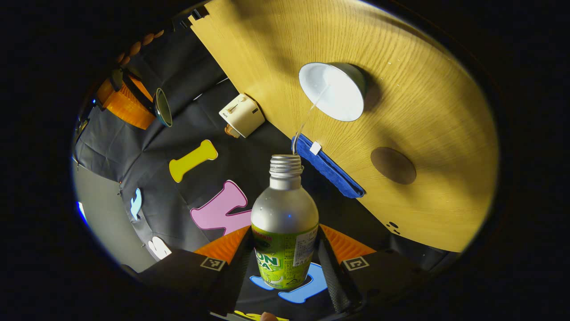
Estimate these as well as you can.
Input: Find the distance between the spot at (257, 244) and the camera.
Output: roughly 4.1 in
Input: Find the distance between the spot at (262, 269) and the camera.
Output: roughly 4.3 in
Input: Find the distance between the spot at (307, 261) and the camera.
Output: roughly 4.1 in
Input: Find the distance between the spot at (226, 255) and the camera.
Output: roughly 3.0 in
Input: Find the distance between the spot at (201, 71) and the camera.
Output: roughly 14.9 in
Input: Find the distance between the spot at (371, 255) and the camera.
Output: roughly 2.5 in
